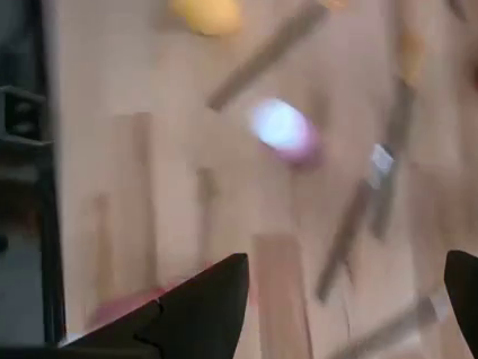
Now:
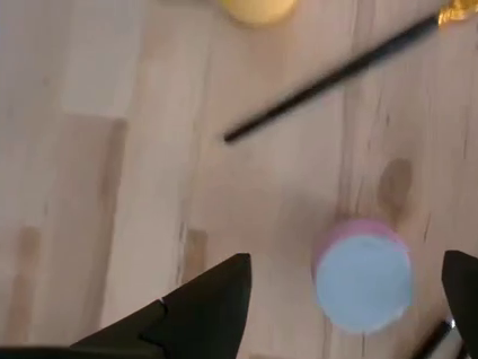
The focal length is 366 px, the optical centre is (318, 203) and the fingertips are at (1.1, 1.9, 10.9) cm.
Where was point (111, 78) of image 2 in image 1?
[135, 86]
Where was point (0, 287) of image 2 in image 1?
[90, 235]
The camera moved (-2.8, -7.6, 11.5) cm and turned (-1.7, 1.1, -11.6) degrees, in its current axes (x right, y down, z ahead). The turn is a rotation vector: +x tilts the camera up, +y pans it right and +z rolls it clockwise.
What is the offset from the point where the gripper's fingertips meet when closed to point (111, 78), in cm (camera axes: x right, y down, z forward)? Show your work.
Same point in image 1: (135, 86)
Lens distortion: small
Corrected for the turn = (135, 86) rotated by (1.7, -1.1, 11.6) degrees = (153, 37)
Disparity in x = 153 − 111 = 42 px
Pixels from centre = 153 − 318 = -165 px
Depth = (focal length × move right − pixels from centre × move ahead) ÷ disparity = (366 × (-2.8) − (-165) × 11.5) ÷ 42 = (-1024.8 − (-1897.5)) ÷ 42 = 872.7 ÷ 42 = 20.8 cm
Right of the camera ≈ -12.0 cm
Down from the camera ≈ -7.2 cm
Offset = (right, down, depth) − fingertips = (-12.0, -7.2, 20.8) − (1.1, 1.9, 10.9) = (-13.1, -9.1, 9.9) cm
If I closed now, would that point be between the fingertips? no
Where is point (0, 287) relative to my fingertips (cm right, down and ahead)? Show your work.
Same point in image 1: (90, 235)
Lens distortion: small
Corrected for the turn = (90, 235) rotated by (1.7, -1.1, 11.6) degrees = (80, 177)
Disparity in y = 177 − 287 = -110 px
Pixels from centre = 177 − 203 = -26 px
Depth = (focal length × move down − pixels from centre × move ahead) ÷ disparity = (366 × (-7.6) − (-26) × 11.5) ÷ (-110) = (-2781.6 − (-299)) ÷ (-110) = -2482.6 ÷ (-110) = 22.6 cm
Right of the camera ≈ -20.0 cm
Down from the camera ≈ 5.2 cm
Offset = (right, down, depth) − fingertips = (-20.0, 5.2, 22.6) − (1.1, 1.9, 10.9) = (-21.1, 3.3, 11.7) cm
If I closed now, would that point be between the fingertips? no
